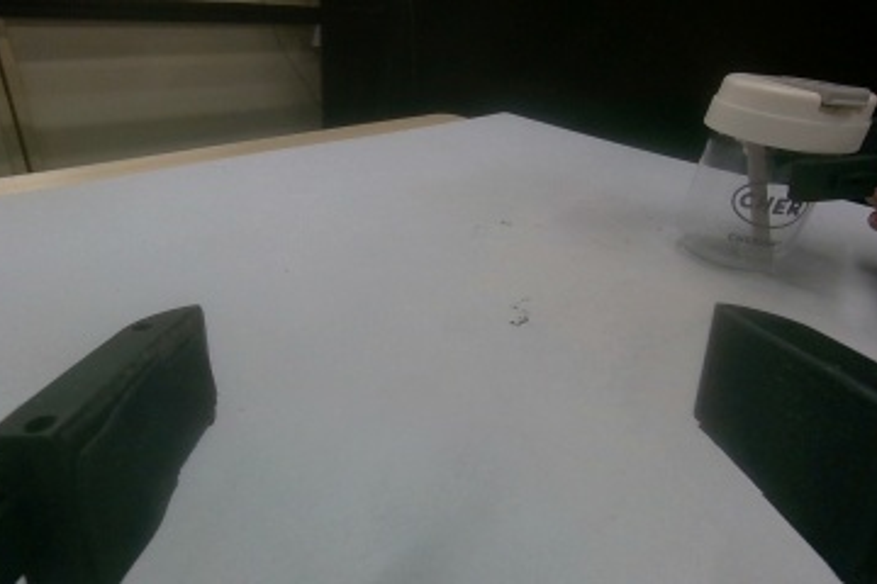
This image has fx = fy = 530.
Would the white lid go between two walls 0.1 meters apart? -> yes
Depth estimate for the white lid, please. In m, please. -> 0.306 meters
